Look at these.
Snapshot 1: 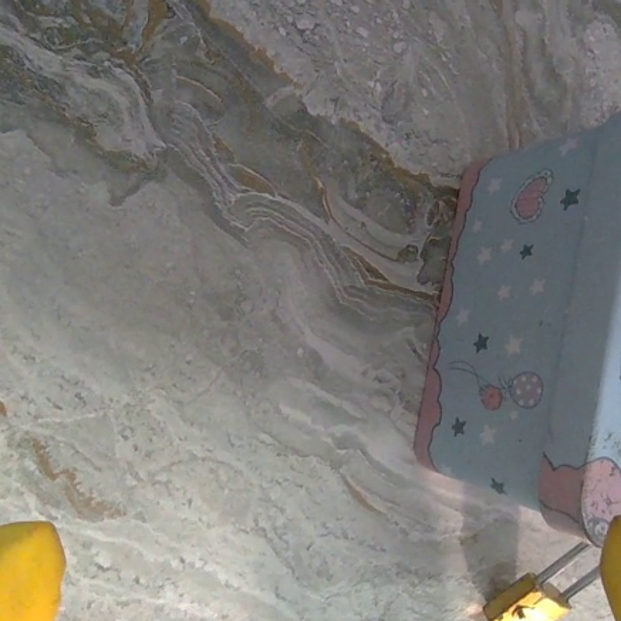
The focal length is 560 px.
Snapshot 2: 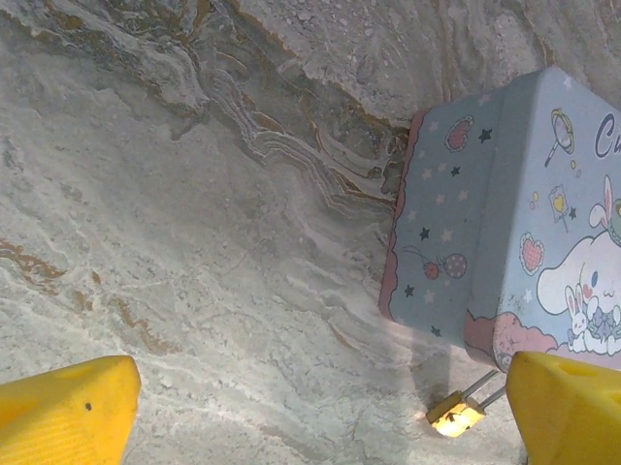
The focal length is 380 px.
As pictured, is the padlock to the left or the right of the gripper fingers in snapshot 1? right
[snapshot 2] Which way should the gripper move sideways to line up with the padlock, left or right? right
